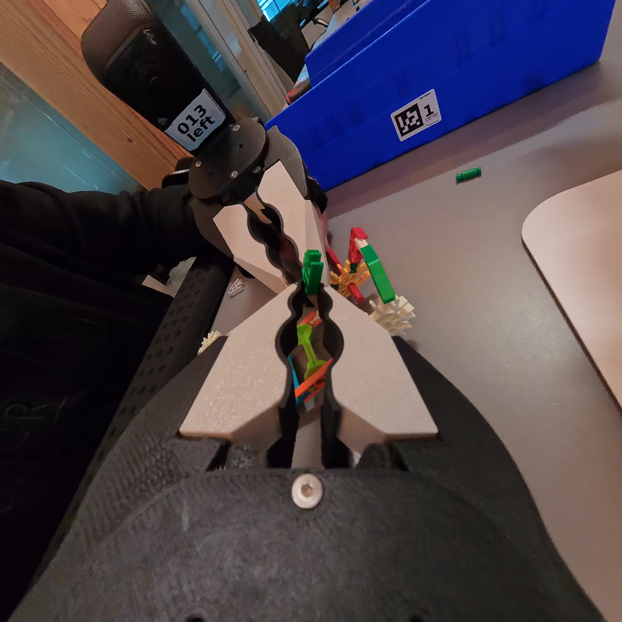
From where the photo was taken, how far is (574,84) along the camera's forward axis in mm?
207

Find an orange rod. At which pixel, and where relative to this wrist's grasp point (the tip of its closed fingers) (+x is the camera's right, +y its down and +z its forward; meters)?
[312,380], offset (0.000, 0.059, 0.013)

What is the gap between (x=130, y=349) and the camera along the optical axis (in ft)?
1.101

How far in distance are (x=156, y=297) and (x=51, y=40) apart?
51.9 cm

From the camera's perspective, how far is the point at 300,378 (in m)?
0.201

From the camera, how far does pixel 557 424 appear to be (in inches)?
4.35

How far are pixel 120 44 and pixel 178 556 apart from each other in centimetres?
20.5

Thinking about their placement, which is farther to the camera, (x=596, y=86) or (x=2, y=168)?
(x=2, y=168)

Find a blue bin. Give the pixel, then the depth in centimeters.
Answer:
(471, 84), 22.7 centimeters

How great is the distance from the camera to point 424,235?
0.685 feet

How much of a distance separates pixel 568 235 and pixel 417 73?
187 millimetres

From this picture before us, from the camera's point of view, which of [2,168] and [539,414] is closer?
[539,414]

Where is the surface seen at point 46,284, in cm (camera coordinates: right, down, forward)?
(-29.0, -2.9, 28.6)

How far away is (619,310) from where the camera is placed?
0.117 meters

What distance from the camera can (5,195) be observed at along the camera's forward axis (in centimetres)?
29.1

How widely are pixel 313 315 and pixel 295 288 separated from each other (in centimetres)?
6.6

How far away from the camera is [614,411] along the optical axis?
104 mm

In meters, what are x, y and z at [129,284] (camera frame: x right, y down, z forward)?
(-0.267, -0.039, 0.384)

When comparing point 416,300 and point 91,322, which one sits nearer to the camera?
point 416,300
